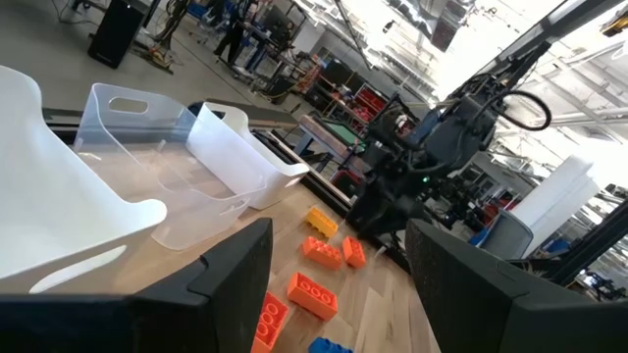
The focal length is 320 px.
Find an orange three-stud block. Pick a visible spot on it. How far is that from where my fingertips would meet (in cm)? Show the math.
Where the fingertips would meet: at (345, 235), depth ≈ 11.0 cm
Orange three-stud block: at (308, 293), depth ≈ 38.1 cm
Ahead = object depth − fingertip depth = 38.1 − 11.0 = 27.1 cm
Right of the fingertips ≈ -1.9 cm
Down from the fingertips ≈ 11.8 cm
Straight-line distance = √(ahead² + right² + down²) = √(27.1² + (-1.9)² + 11.8²) = 29.6 cm
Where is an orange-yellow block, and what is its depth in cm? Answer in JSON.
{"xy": [351, 246], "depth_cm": 59.5}
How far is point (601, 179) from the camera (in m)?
3.159
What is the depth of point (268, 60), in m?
4.700
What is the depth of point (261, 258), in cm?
9.0
